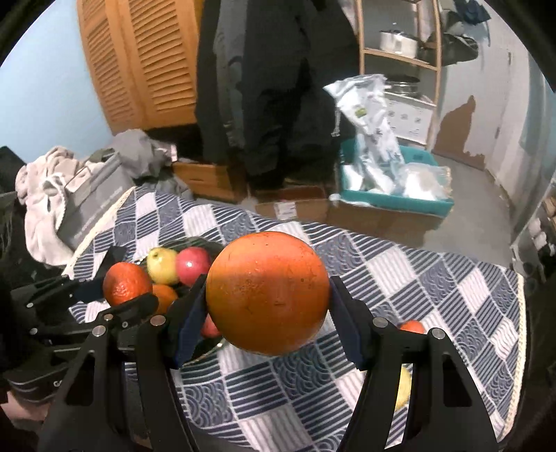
<question>Compare the depth of pixel x=113, y=339 and pixel x=144, y=139. Which is farther?
A) pixel x=113, y=339 B) pixel x=144, y=139</question>
<answer>B</answer>
<question>What's farther from the viewpoint: pixel x=196, y=169 or pixel x=200, y=287?
A) pixel x=200, y=287 B) pixel x=196, y=169</question>
<answer>B</answer>
<question>Give me the depth of pixel x=276, y=294.
A) 8 centimetres B) 5 centimetres</question>
<answer>A</answer>
<question>Going by depth from the camera, is pixel x=321, y=236 the nearer one relative to pixel x=125, y=271?
A) Yes B) No</question>
<answer>B</answer>
<question>Please compute the straight-line distance between pixel x=113, y=339 and pixel x=276, y=294.
A) 7 centimetres B) 5 centimetres</question>
<answer>A</answer>
